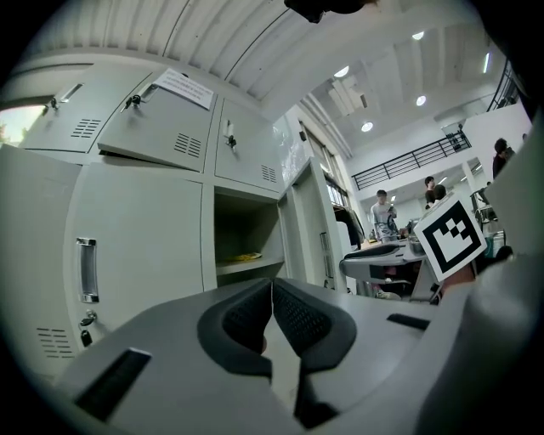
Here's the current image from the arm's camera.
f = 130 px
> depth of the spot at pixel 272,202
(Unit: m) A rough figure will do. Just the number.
0.49
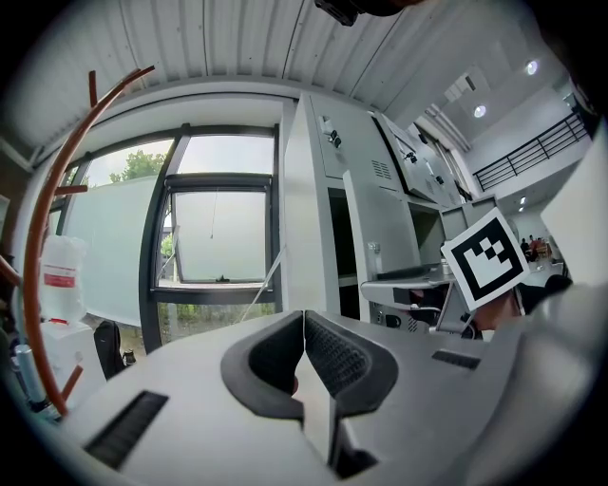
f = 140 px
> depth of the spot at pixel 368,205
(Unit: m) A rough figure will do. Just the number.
0.26
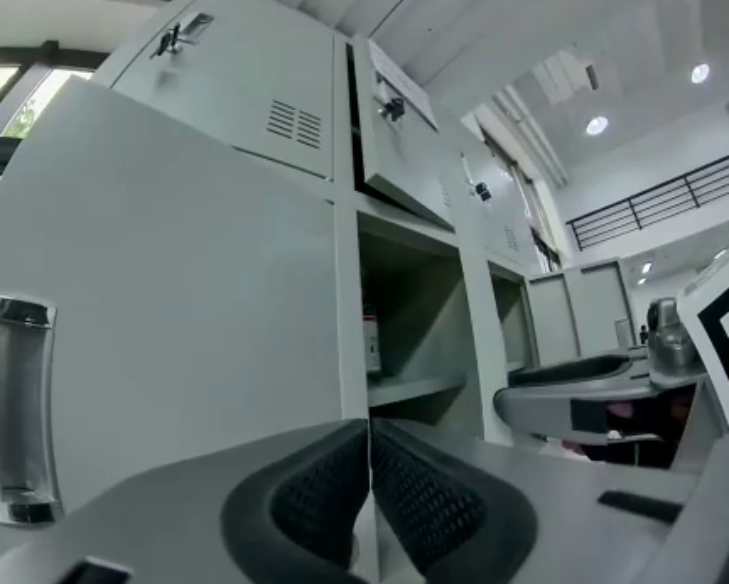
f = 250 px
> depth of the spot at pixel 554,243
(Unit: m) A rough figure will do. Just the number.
4.97
